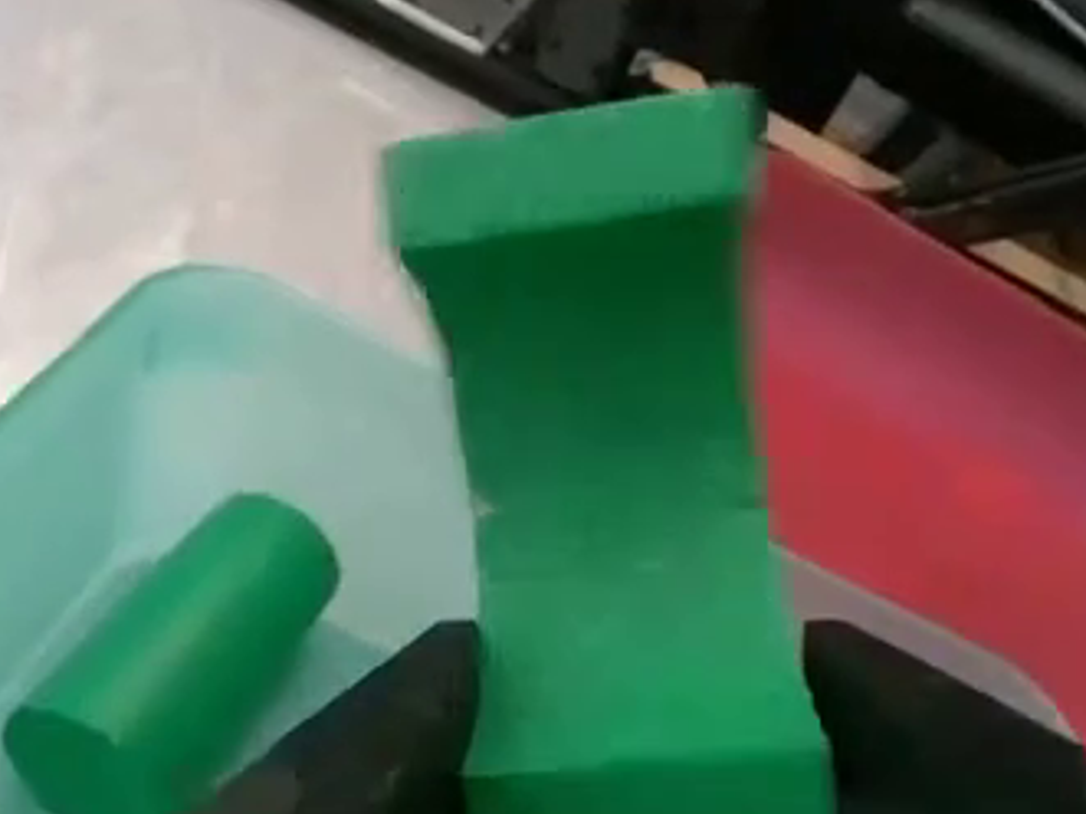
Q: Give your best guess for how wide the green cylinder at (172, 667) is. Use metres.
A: 0.031 metres
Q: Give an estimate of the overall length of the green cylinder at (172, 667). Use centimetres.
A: 6.6 centimetres
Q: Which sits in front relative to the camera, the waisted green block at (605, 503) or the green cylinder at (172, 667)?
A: the waisted green block
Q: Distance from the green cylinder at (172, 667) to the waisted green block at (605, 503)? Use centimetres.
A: 10.0 centimetres
